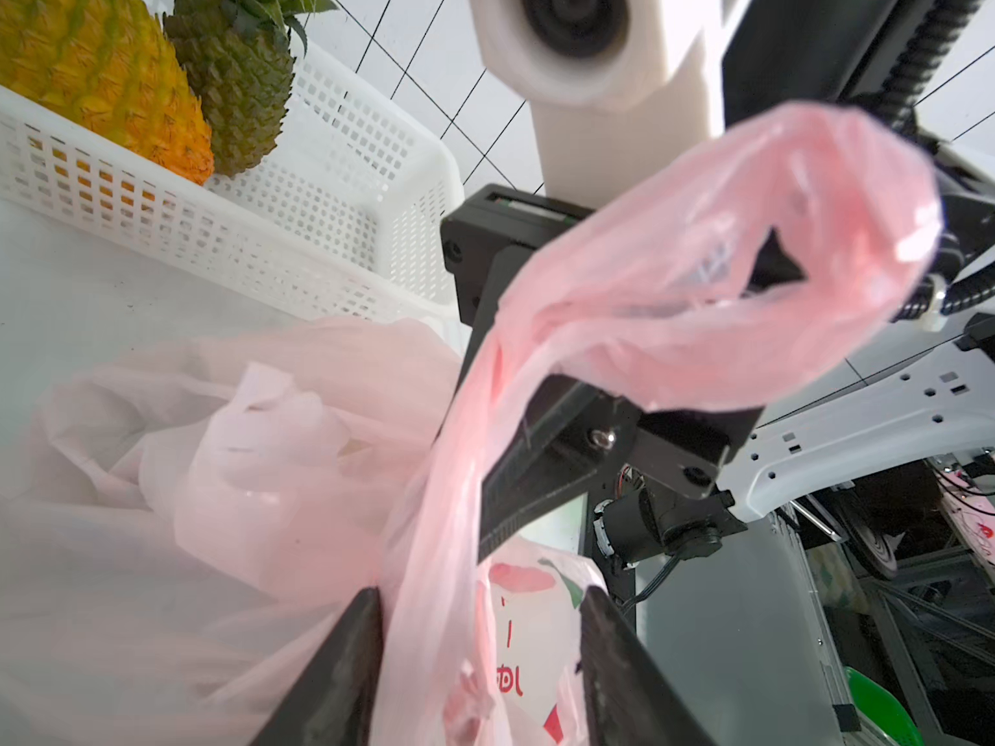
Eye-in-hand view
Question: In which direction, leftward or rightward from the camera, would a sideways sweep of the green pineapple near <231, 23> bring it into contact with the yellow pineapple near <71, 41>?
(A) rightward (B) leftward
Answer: B

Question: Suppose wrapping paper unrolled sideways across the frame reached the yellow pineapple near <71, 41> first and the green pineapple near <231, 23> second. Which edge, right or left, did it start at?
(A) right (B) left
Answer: B

